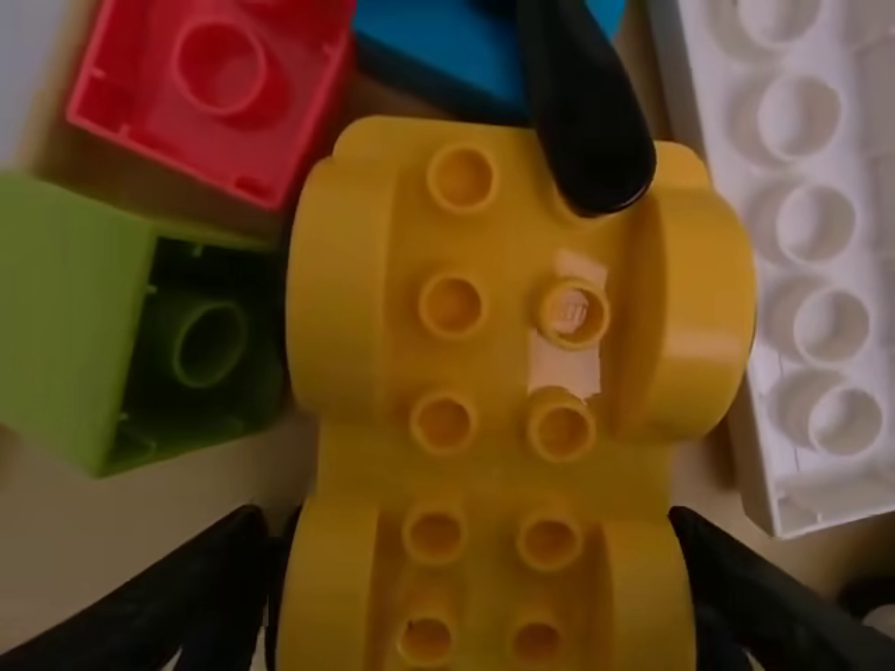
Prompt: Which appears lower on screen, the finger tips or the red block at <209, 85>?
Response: the finger tips

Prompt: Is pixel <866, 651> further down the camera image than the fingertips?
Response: yes

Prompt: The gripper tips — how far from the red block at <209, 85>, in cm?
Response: 8.3

